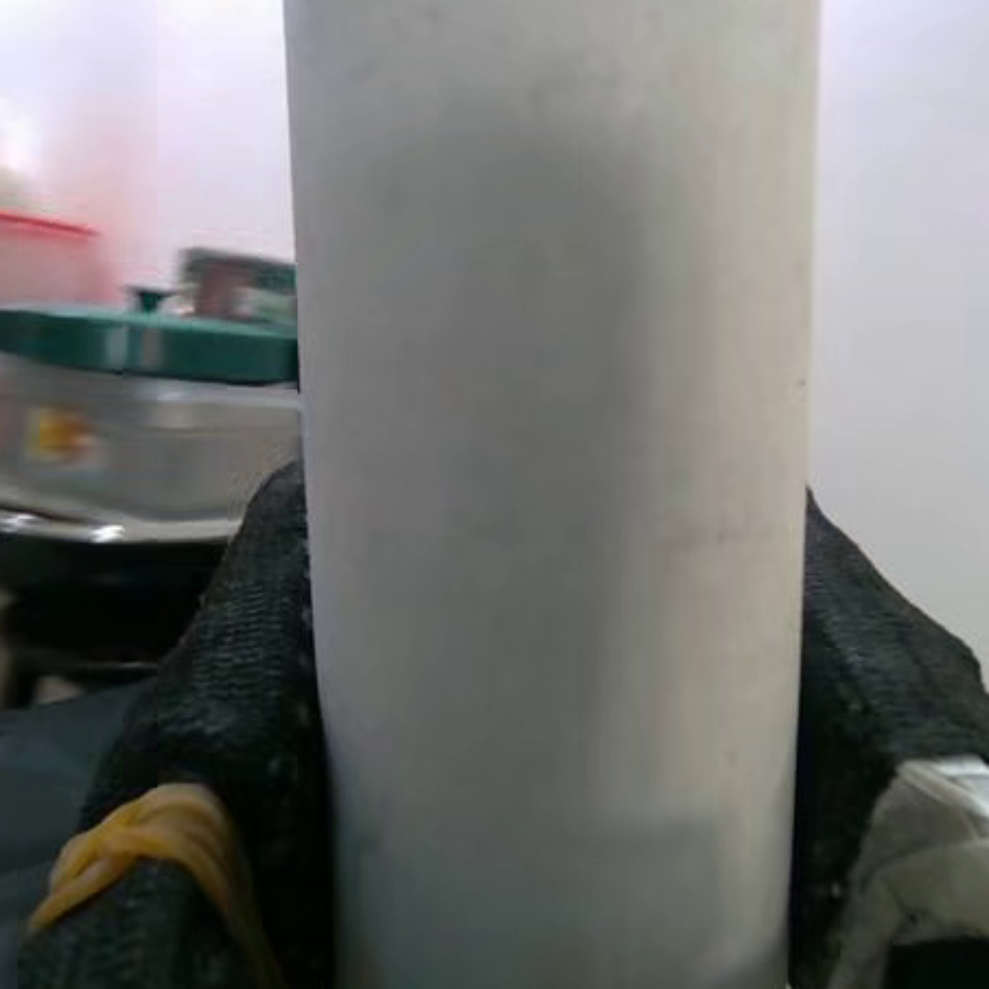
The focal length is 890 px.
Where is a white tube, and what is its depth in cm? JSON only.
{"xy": [552, 143], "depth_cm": 5.2}
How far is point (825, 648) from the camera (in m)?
0.063
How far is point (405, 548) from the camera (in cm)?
5.6
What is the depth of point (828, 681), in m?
0.061
